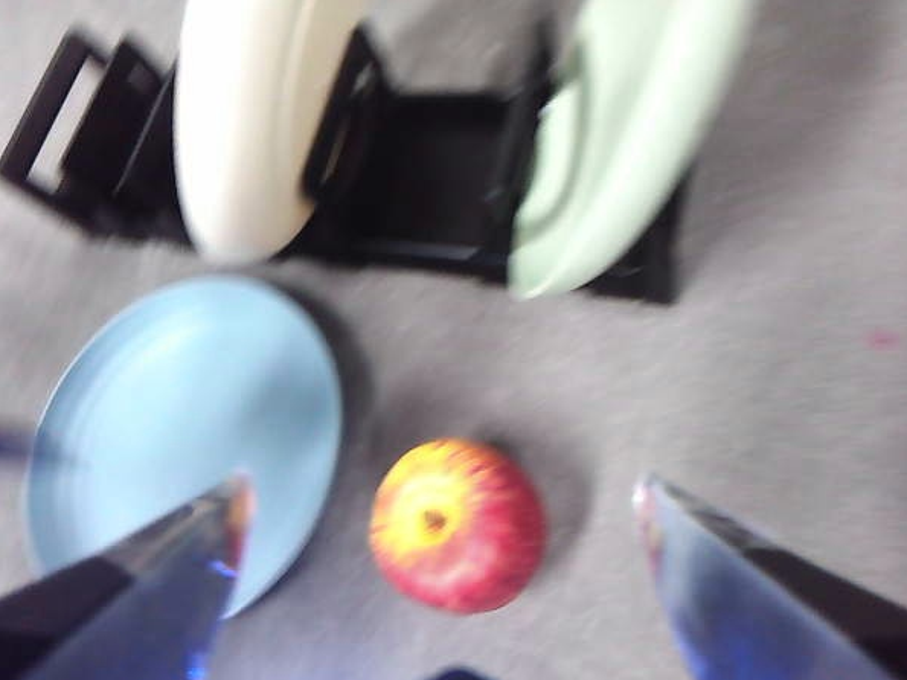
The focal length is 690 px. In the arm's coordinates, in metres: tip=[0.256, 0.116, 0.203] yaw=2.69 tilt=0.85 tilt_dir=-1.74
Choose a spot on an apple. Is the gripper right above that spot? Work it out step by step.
Apple: pixel (458, 529)
Going straight down, the gripper lands at: (575, 600)
Error right in the image ~ -0.036 m
Error up in the image ~ 0.019 m
Image right, in the arm's axes = (cos(yaw), sin(yaw)) = (cos(2.69), sin(2.69)) = (-0.900, 0.436)
Image up, in the arm's axes = (-sin(yaw), cos(yaw)) = (-0.436, -0.900)
Move = error right * image right + error up * image up = -0.036 * (-0.900, 0.436) + 0.019 * (-0.436, -0.900) = (0.024, -0.033) m
New position = tip + move = (0.256, 0.116) + (0.024, -0.033) = (0.280, 0.083) m
Distance to move = sqrt(0.024**2 + (-0.033)**2) = 0.041 m
Lined up (within 0.02 m)? 0.041 >= 0.02, so no
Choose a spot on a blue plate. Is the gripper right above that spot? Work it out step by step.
Blue plate: pixel (208, 381)
Going straight down, the gripper lands at: (575, 600)
Error right in the image ~ -0.205 m
Error up in the image ~ 0.125 m
Image right, in the arm's axes = (cos(yaw), sin(yaw)) = (cos(2.69), sin(2.69)) = (-0.900, 0.436)
Image up, in the arm's axes = (-sin(yaw), cos(yaw)) = (-0.436, -0.900)
Move = error right * image right + error up * image up = -0.205 * (-0.900, 0.436) + 0.125 * (-0.436, -0.900) = (0.130, -0.202) m
New position = tip + move = (0.256, 0.116) + (0.130, -0.202) = (0.386, -0.086) m
Distance to move = sqrt(0.130**2 + (-0.202)**2) = 0.240 m
Lined up (within 0.02 m)? 0.240 >= 0.02, so no
